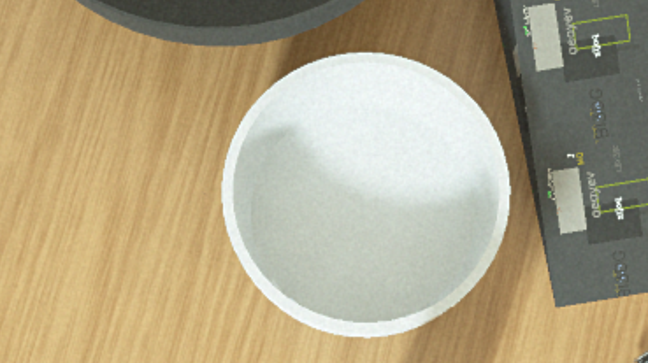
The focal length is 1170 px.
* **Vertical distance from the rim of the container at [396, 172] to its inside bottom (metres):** 0.032 m
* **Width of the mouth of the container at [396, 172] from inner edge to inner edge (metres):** 0.081 m
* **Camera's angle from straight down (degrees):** 13°
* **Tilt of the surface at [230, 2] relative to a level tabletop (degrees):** 34°
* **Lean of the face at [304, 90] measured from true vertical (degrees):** 3°
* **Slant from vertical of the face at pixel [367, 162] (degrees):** 90°
